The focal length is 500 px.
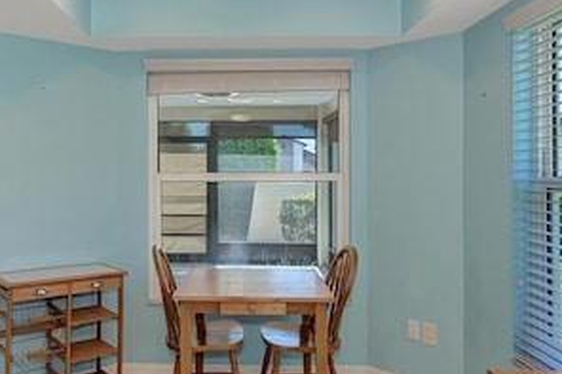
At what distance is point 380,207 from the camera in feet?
10.9

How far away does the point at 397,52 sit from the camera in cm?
322

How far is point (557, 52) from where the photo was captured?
2.26 metres

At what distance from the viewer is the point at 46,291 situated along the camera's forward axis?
260cm

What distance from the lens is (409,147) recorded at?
3.20 m

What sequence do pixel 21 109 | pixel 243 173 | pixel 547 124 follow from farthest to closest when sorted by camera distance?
pixel 243 173, pixel 21 109, pixel 547 124

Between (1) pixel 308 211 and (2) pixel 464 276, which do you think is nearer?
(2) pixel 464 276

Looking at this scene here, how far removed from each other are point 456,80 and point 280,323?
1793mm

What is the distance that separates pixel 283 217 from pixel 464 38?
5.23 ft

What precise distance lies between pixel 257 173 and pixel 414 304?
1306mm

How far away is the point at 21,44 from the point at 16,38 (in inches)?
1.8

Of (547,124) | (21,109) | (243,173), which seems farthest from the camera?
(243,173)

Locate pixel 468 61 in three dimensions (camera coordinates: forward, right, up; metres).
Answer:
(2.95, 1.04, 0.72)

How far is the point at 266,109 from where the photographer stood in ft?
11.3

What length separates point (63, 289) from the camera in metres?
2.66

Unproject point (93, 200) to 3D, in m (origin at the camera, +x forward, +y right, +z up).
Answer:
(3.15, -1.24, -0.08)

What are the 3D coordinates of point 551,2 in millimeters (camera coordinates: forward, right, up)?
(2157, 1092, 760)

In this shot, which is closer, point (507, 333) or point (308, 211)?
point (507, 333)

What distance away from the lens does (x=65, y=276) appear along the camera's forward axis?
8.96 feet

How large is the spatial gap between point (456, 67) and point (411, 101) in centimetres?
32

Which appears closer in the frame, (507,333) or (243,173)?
(507,333)

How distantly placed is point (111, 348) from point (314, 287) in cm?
125

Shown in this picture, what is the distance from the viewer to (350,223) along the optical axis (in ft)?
11.1
